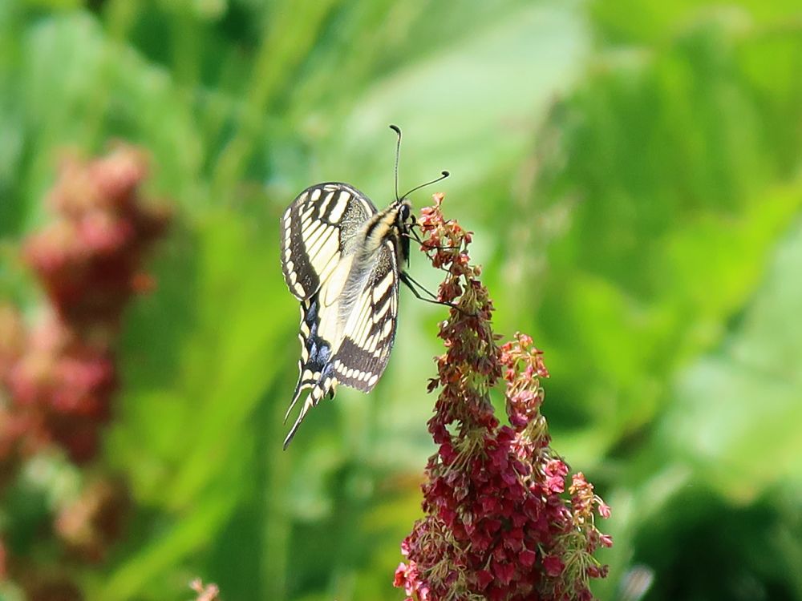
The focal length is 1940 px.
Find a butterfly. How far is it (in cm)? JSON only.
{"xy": [346, 284], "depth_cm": 35.3}
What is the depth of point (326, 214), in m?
0.375
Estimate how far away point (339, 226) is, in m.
0.375
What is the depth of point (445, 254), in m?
0.277
